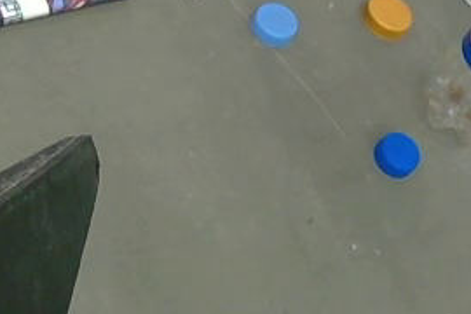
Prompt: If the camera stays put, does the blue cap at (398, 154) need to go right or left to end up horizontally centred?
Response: left

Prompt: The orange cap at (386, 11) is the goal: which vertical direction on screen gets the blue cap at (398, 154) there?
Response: up

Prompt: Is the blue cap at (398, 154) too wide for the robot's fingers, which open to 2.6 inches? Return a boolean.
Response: false

